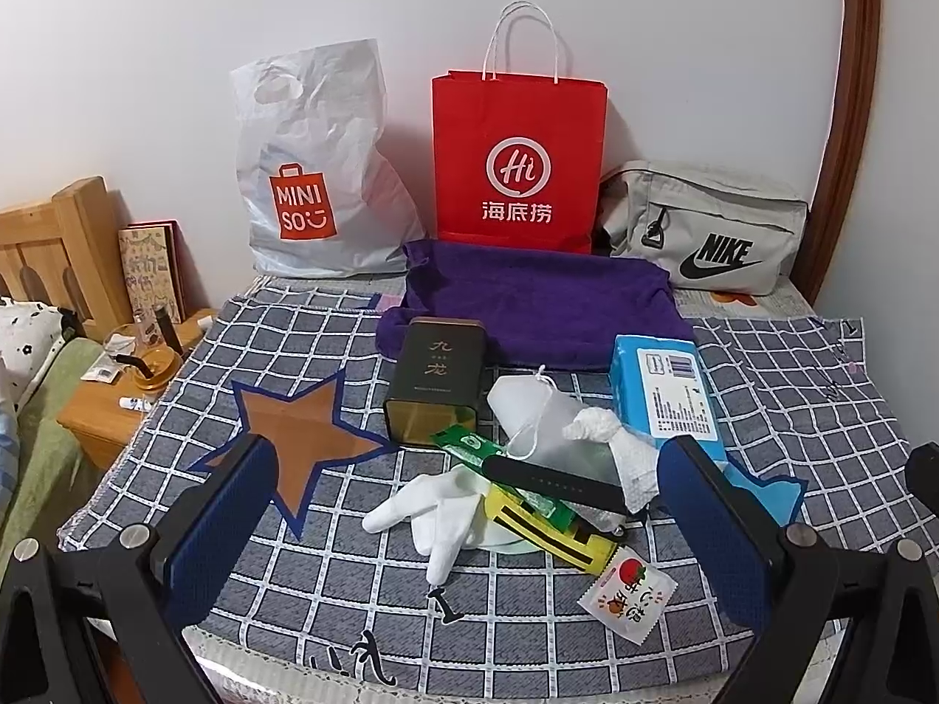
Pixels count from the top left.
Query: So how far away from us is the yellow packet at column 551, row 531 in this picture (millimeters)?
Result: Approximately 298 millimeters.
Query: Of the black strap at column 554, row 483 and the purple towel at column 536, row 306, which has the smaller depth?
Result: Closer: the black strap
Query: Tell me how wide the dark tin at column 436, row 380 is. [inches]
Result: About 3.1 inches, judging by the image.
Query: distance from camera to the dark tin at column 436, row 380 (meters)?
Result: Somewhere near 0.388 meters.
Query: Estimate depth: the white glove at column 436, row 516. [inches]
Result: Its depth is about 12.0 inches.
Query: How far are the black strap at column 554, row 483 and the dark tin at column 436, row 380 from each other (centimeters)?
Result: Roughly 13.6 centimeters.
